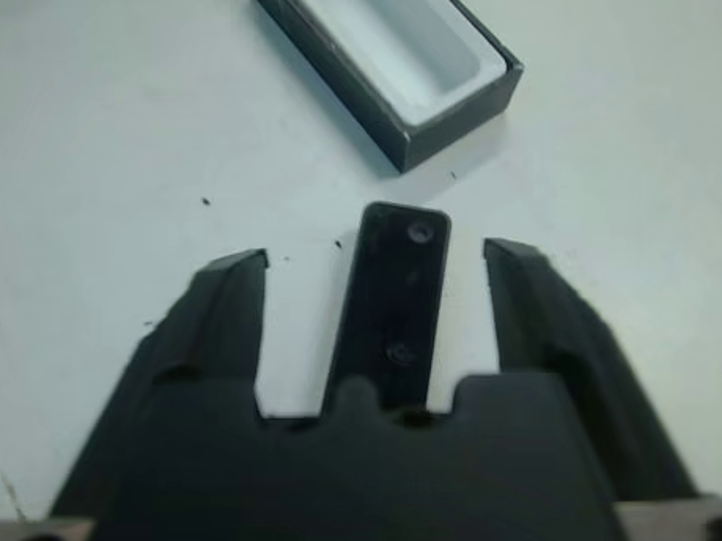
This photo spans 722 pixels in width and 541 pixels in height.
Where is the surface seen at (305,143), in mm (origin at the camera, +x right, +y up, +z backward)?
(-20, 46, -171)

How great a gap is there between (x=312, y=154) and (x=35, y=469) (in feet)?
0.424

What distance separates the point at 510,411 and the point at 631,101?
0.547 ft

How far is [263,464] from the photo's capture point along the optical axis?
5.3 cm

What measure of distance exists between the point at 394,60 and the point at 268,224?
0.080 meters

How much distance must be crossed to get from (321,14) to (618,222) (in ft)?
0.410

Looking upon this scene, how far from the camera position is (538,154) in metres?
0.168

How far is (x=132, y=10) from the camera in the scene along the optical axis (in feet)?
0.627

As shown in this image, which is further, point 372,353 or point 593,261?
point 593,261

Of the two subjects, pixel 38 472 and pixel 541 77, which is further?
pixel 541 77

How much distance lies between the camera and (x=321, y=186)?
165 millimetres

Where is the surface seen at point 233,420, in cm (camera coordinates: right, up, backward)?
(-1.6, -1.9, -5.8)

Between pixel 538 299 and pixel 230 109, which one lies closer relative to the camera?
pixel 538 299

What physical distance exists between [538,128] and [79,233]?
16.6 centimetres

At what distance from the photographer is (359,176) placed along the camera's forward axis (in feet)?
0.545

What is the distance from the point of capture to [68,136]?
17.1cm

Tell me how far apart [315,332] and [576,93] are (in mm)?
134

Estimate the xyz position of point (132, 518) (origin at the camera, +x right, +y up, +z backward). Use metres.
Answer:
(-0.024, -0.026, -0.049)

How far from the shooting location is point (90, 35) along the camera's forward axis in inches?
7.35

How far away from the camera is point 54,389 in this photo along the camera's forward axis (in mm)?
142

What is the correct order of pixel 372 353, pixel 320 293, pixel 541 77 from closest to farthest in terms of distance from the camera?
pixel 372 353 < pixel 320 293 < pixel 541 77

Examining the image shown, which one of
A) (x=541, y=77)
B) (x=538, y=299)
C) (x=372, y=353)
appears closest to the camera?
(x=538, y=299)

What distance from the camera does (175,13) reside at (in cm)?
19.1
